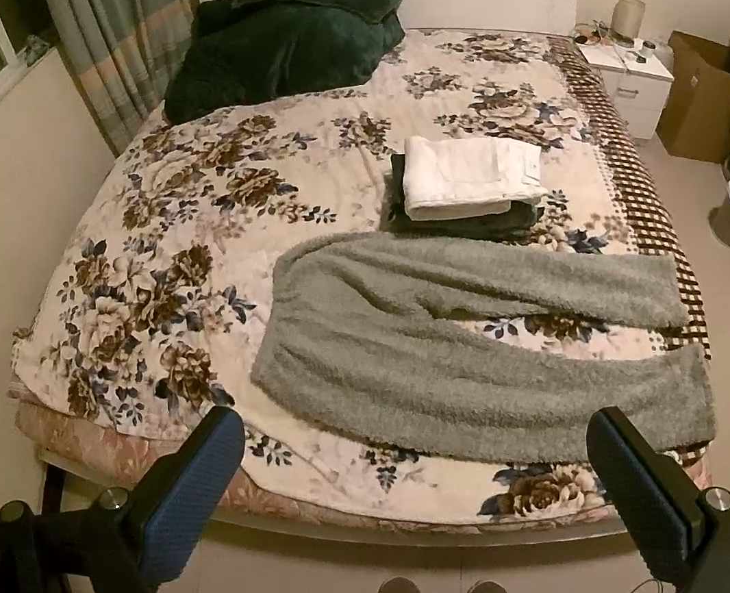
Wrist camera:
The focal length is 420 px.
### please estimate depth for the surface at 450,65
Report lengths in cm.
130.5 centimeters

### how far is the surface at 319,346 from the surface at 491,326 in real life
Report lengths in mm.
320 millimeters

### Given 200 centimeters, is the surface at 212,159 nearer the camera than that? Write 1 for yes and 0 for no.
1

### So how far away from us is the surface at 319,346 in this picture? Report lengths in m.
0.764 meters

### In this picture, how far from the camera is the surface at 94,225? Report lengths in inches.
41.8 inches

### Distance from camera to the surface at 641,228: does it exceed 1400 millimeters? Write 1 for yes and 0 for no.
0

